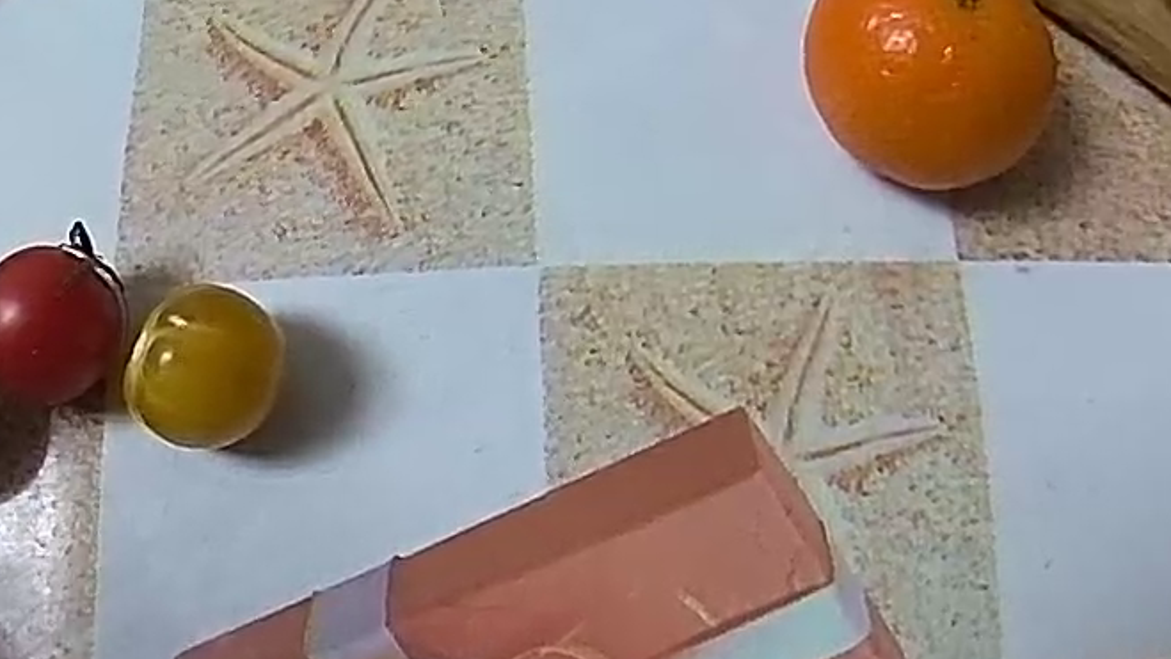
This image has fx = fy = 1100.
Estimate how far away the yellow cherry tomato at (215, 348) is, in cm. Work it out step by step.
True size ≈ 2.2 cm
Edges: (169, 441), (242, 295)
Size in the image = √((242 − 169)² + (441 − 295)²) = 163 px
Depth = focal length × true size ÷ size in the image = 1100 × 2.2 ÷ 163 = 14.8 cm
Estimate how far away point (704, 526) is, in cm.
14.9
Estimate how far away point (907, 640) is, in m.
0.142
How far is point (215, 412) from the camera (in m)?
0.144
